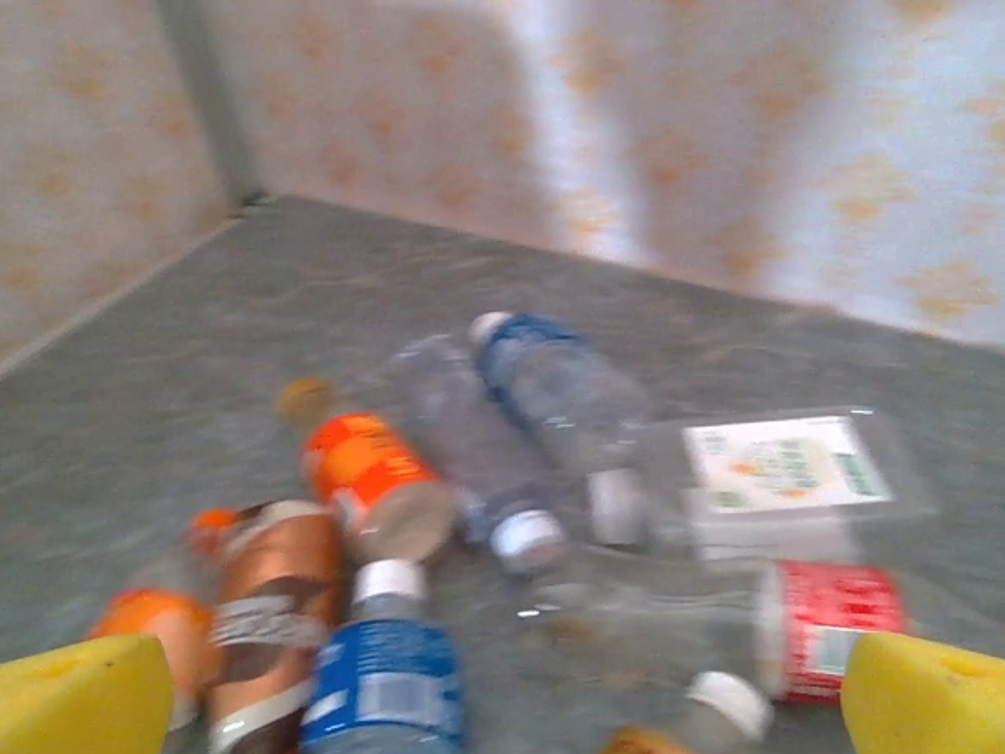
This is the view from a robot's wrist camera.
Input: Set the gripper width for the labelled bottle near (x=399, y=512): how wide is it in inches? Just the number.
Output: 2.1
Input: Need depth of the labelled bottle near (x=399, y=512) from the camera. Give it in inches. Just the number.
Output: 13.7
